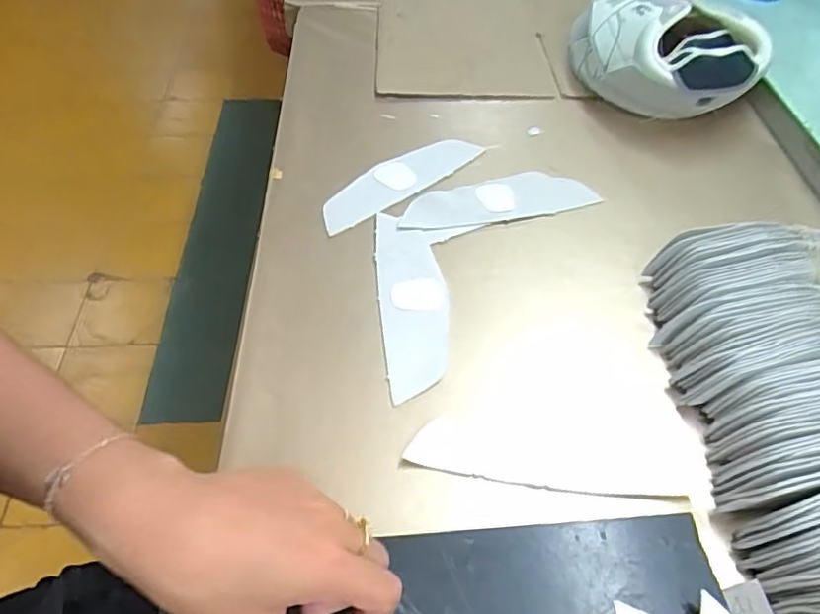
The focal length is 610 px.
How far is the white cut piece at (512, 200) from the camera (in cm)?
57.8
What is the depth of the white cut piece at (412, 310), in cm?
49.9
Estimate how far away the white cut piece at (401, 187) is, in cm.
59.7
